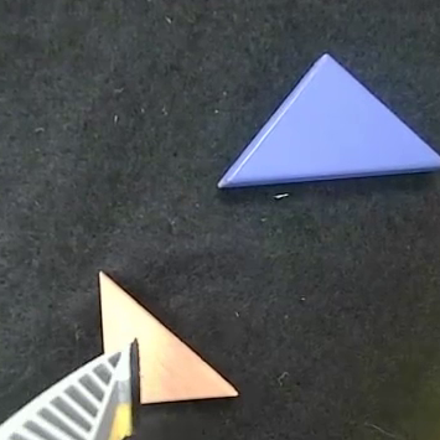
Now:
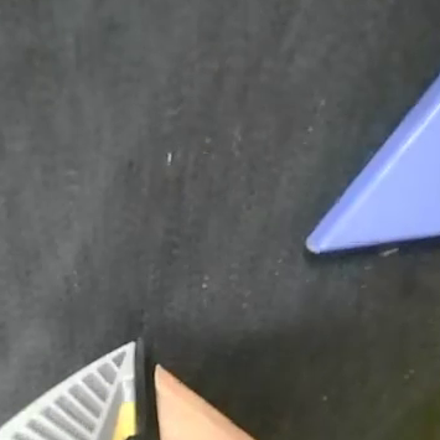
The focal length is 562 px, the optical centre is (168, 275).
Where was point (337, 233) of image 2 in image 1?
[241, 175]
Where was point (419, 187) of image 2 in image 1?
[297, 143]
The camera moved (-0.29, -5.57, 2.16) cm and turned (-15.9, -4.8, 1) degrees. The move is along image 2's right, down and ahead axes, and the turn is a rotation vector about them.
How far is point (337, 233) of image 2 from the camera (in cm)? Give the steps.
Match in image 1: (241, 175)
Lens distortion: small
Corrected for the turn = (241, 175) rotated by (15.9, 4.8, -1) degrees = (296, -4)
Parallax in y = -4 − 233 = -237 px
Pixels from centre = -4 − 275 = -279 px
Depth = (focal length × move down − pixels from centre × move ahead) / parallax = (562 × (-5.57) − (-279) × 2.16) / (-237) = (-3130.34 − (-602.64)) / (-237) = -2527.7 / (-237) = 10.7 cm
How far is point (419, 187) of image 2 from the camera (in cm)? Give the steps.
Match in image 1: (297, 143)
Lens distortion: small
Corrected for the turn = (297, 143) rotated by (15.9, 4.8, -1) degrees = (362, -47)
Parallax in y = -47 − 187 = -234 px
Pixels from centre = -47 − 275 = -322 px
Depth = (focal length × move down − pixels from centre × move ahead) / parallax = (562 × (-5.57) − (-322) × 2.16) / (-234) = (-3130.34 − (-695.52)) / (-234) = -2434.82 / (-234) = 10.4 cm
